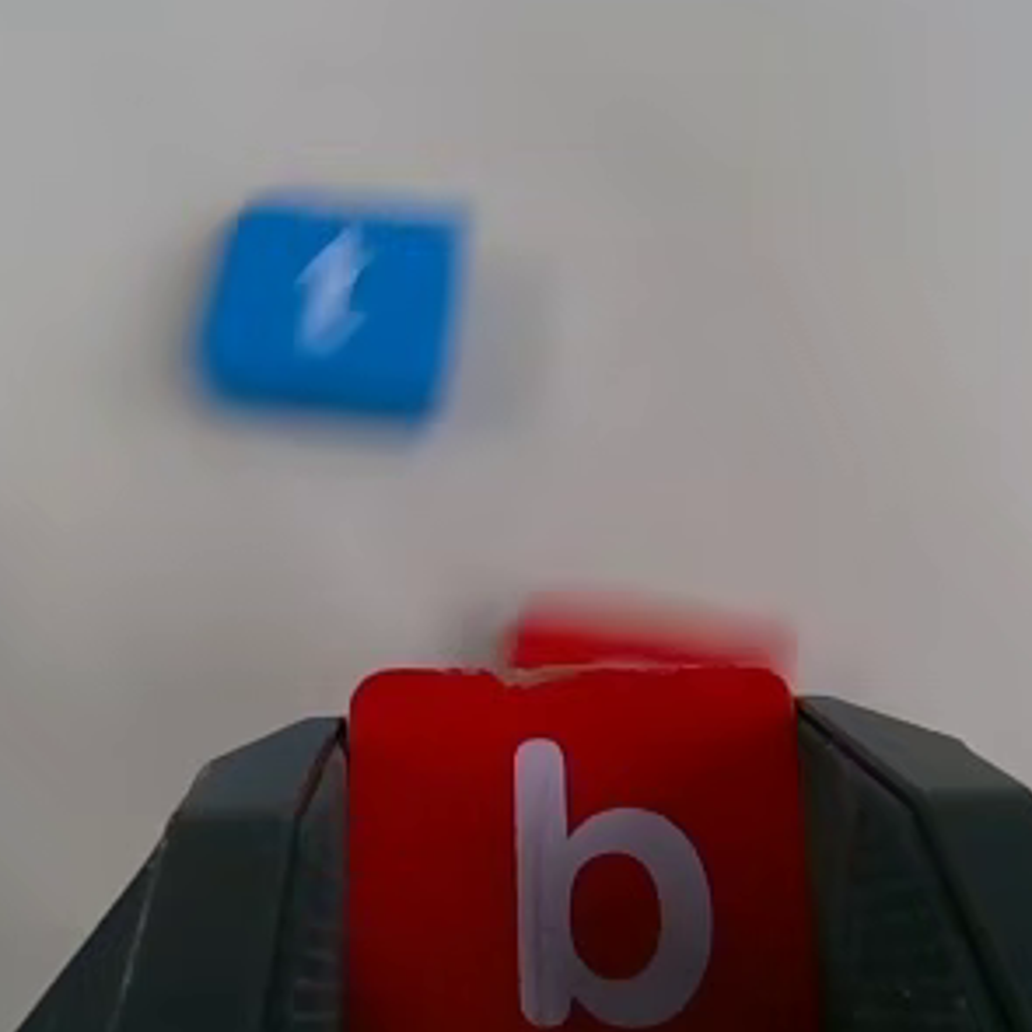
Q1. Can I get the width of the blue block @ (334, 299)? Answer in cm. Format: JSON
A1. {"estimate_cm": 3.2}

